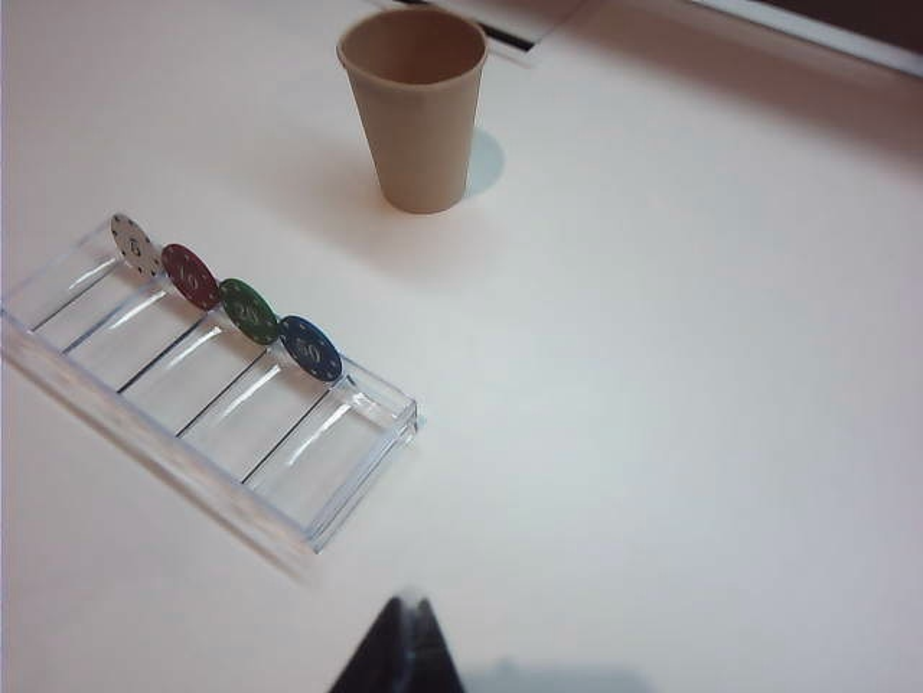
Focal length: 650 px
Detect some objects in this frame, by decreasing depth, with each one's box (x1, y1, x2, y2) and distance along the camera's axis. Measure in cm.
brown paper cup: [337, 7, 486, 214]; 37.8 cm
white poker chip: [111, 214, 162, 277]; 34.7 cm
red poker chip: [162, 244, 219, 310]; 33.1 cm
green poker chip: [219, 279, 278, 345]; 31.9 cm
blue poker chip: [278, 316, 342, 383]; 30.8 cm
clear plastic chip tray: [3, 222, 417, 566]; 30.3 cm

